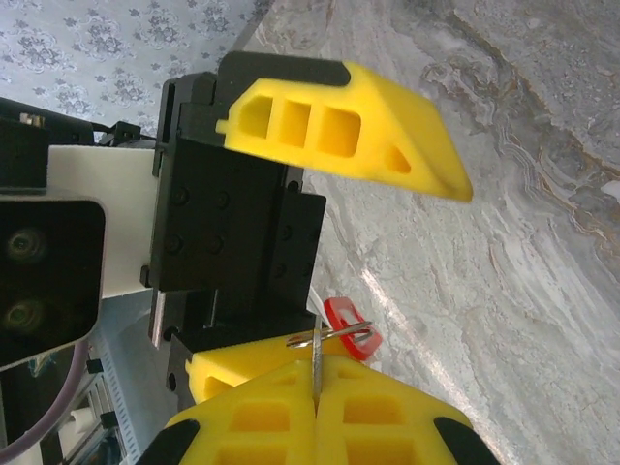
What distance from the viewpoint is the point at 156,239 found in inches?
4.87

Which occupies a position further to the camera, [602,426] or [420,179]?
[602,426]

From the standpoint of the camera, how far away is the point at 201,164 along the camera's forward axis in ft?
0.408

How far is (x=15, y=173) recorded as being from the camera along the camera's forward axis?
0.293 ft

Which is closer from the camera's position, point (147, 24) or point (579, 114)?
point (579, 114)

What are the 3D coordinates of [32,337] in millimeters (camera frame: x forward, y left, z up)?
(98, 73, -27)

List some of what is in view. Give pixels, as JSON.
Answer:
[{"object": "keyring", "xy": [349, 329]}]

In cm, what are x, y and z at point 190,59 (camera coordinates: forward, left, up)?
(64.5, 20.8, 29.8)

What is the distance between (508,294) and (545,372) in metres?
0.071

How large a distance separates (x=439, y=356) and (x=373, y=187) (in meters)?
0.196

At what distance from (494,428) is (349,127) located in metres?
0.358

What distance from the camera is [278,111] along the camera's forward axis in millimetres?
95

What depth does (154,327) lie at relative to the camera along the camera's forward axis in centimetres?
14.3

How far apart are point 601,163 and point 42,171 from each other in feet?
1.268

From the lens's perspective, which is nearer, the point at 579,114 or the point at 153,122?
the point at 579,114

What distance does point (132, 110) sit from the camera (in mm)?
658

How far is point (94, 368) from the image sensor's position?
759 millimetres

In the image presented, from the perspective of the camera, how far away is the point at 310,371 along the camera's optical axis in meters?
0.082
